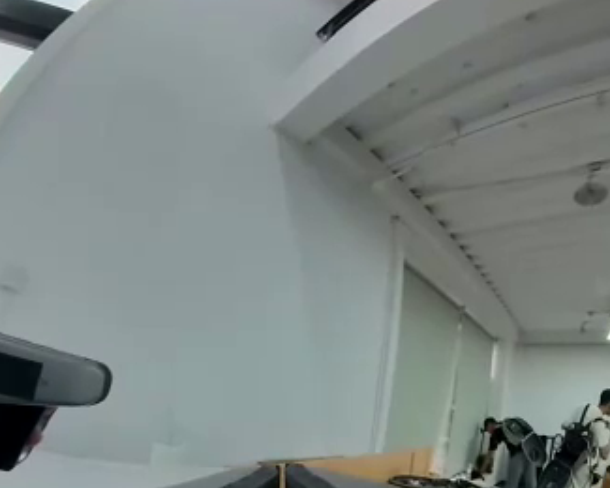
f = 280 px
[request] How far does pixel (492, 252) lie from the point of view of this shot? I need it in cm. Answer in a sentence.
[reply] The z-distance from the camera to pixel (492, 252) is 260.5 centimetres.
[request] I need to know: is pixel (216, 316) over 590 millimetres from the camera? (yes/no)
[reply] Yes.
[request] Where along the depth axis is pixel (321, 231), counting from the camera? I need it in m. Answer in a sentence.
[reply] From the lens, pixel (321, 231) is about 1.596 metres away.
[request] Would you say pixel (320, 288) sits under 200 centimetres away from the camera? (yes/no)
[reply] Yes.
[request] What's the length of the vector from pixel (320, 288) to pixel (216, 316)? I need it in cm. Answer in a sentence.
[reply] Measured point to point, pixel (320, 288) and pixel (216, 316) are 60.4 centimetres apart.
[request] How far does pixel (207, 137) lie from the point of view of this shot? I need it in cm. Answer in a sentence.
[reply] The range from the camera to pixel (207, 137) is 126.5 centimetres.
